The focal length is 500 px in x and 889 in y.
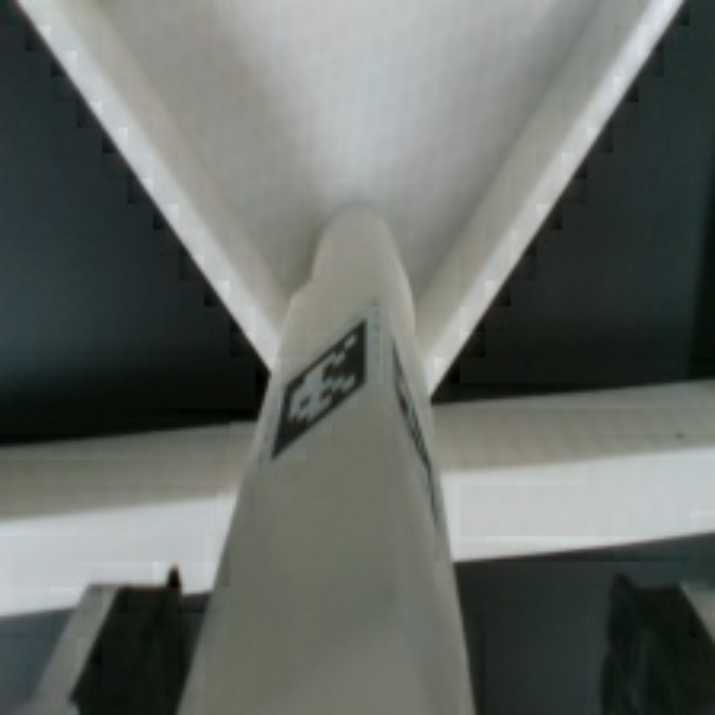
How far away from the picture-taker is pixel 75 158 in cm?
16.8

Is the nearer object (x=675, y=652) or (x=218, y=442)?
(x=675, y=652)

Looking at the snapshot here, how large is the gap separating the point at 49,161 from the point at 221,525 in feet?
0.290

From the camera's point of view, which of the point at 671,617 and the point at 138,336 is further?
the point at 138,336

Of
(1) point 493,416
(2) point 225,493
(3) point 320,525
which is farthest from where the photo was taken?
(1) point 493,416

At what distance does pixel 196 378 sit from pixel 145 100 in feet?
0.196

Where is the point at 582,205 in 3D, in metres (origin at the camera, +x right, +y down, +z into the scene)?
(0.081, -0.030, 0.186)

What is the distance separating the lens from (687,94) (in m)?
0.181

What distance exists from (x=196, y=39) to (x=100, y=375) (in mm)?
78

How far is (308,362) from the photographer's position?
0.114 meters

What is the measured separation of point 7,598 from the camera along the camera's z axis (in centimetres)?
16.6

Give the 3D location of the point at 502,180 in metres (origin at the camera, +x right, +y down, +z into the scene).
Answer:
(0.049, -0.034, 0.178)

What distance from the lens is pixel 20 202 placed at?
16.9cm

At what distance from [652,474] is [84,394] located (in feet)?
0.676

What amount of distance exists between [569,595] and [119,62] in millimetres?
214

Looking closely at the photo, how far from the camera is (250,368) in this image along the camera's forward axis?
0.620 ft

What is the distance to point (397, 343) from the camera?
0.354ft

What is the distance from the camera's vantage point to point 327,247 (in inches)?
6.54

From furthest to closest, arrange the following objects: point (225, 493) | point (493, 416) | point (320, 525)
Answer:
point (493, 416), point (225, 493), point (320, 525)

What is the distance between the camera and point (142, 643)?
0.248 feet

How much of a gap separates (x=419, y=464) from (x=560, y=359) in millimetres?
129

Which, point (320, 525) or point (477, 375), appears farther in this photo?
point (477, 375)

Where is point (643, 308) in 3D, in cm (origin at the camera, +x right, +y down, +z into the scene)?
(10.9, -1.0, 19.7)
